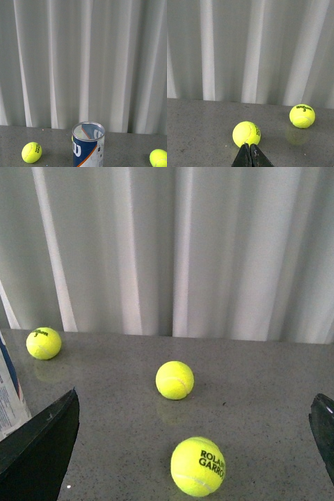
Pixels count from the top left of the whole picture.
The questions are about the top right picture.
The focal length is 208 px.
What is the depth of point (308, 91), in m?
0.668
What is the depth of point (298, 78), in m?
0.642
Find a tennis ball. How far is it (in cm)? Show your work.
Pixel: (247, 134)
Edge pixels: (232, 135), (260, 131)
Apparent size = √((260 − 232)² + (135 − 131)²) = 28 px
True size ≈ 6.5 cm
Depth = focal length × true size ÷ apparent size = 208 × 6.5 ÷ 28 = 48.3 cm
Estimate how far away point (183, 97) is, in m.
0.726
